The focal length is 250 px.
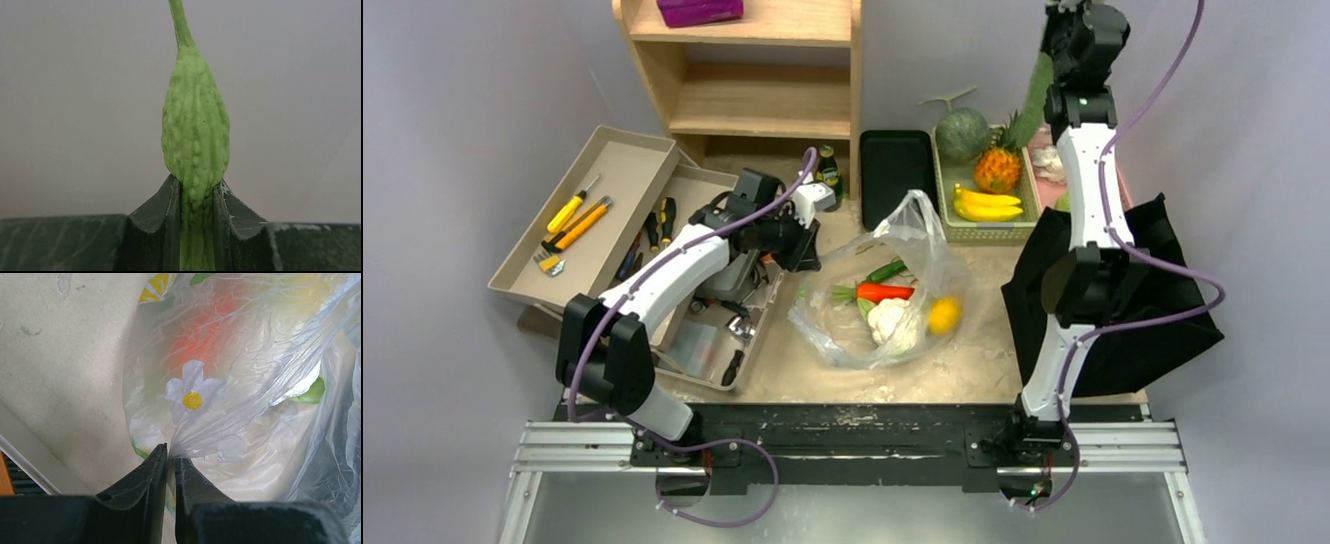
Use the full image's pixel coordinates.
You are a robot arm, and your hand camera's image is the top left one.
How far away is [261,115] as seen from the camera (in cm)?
31.6

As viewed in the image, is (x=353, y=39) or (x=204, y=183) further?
(x=353, y=39)

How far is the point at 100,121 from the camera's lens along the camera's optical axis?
0.977 feet

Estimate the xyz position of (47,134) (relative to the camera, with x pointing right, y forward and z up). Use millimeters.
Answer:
(-158, 304, 1)

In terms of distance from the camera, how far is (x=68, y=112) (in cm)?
28.7

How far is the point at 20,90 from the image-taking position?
26.4 centimetres

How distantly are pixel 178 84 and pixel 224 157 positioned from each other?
3.9cm

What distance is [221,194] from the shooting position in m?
0.106

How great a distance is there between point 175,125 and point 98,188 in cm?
30.3

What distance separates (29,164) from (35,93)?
114 mm

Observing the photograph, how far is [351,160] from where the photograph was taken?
361 millimetres

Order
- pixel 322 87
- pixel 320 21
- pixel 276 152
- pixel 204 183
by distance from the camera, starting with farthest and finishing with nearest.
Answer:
pixel 276 152
pixel 322 87
pixel 320 21
pixel 204 183

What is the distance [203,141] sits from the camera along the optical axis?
10.5 cm

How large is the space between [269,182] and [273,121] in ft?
0.420

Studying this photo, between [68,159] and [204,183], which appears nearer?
[204,183]

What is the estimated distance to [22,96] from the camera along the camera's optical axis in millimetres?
268

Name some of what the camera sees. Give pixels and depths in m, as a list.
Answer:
- bumpy cucumber (194, 130): 0.105 m

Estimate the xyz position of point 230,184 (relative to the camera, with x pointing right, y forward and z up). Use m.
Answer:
(0.081, 0.396, -0.080)
